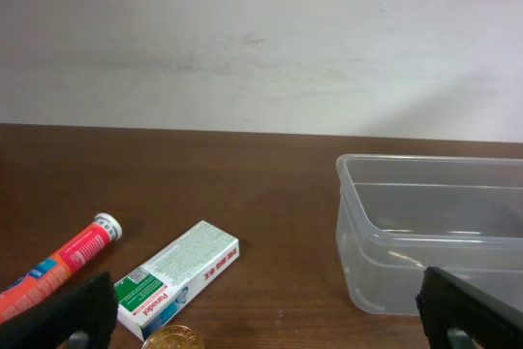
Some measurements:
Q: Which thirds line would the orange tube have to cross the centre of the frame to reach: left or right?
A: Right
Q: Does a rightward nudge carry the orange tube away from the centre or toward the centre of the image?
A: Toward the centre
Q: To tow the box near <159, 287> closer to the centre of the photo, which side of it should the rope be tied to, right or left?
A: Right
